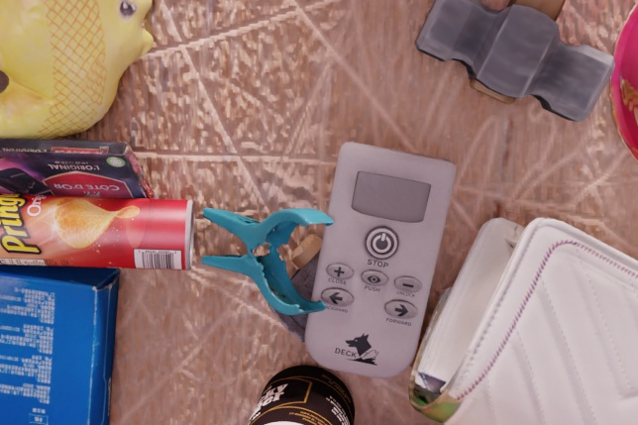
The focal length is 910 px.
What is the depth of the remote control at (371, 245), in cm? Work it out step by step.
Edge pixels: (402, 151), (357, 375)
Actual size across the view ≈ 14.7 cm
Apparent size = sqrt((402 - 357)^2 + (375 - 151)^2) = 228 px
Depth = focal length * actual size / apparent size = 910 * 14.7 / 228 = 58.7 cm
